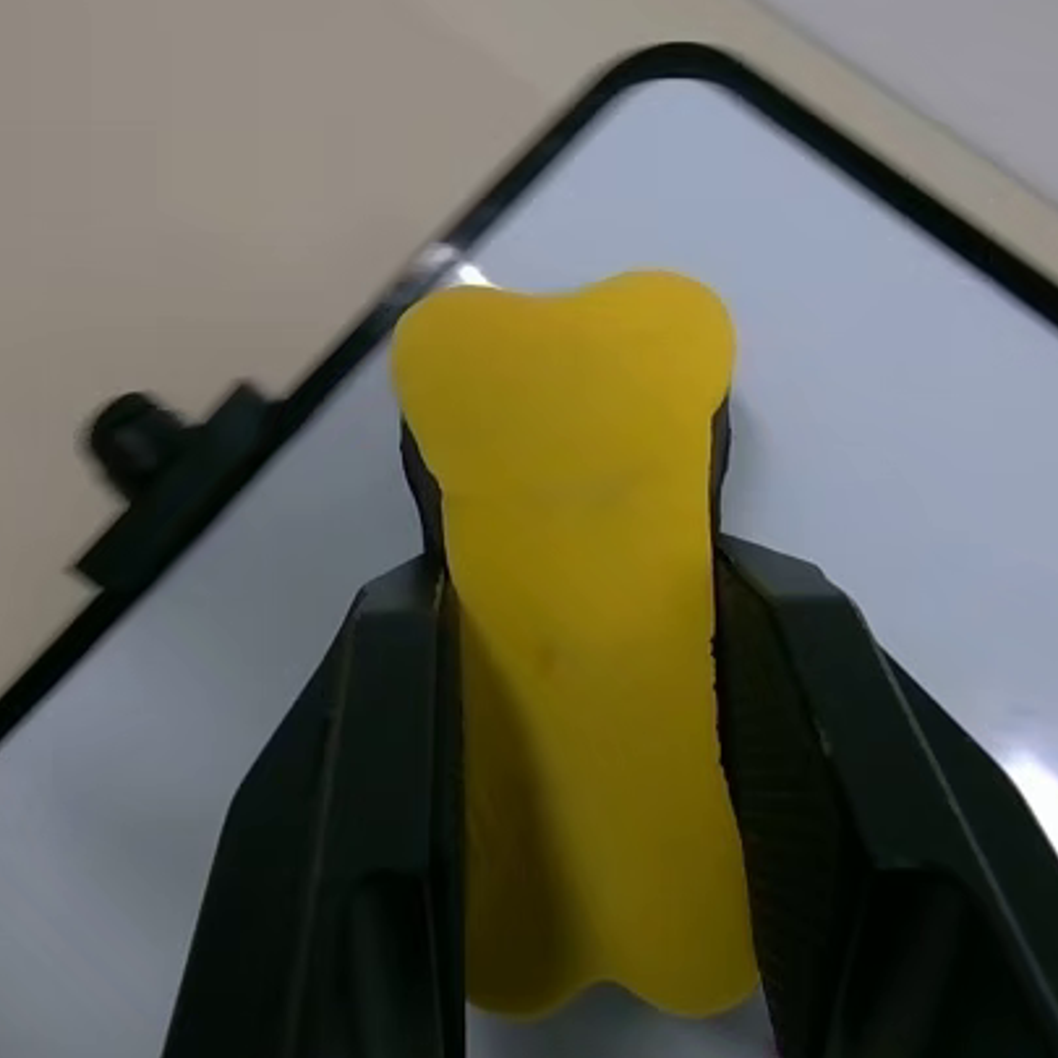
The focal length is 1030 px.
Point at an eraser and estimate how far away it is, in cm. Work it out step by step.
Location: (581, 649)
Opposite edges: (561, 294), (587, 985)
Apparent size = √((587 − 561)² + (985 − 294)²) = 691 px
Real size ≈ 6.5 cm
Distance = focal length × real size ÷ apparent size = 1030 × 6.5 ÷ 691 = 9.7 cm
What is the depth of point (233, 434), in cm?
12.1
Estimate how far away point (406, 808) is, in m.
0.065
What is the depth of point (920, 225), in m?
0.121
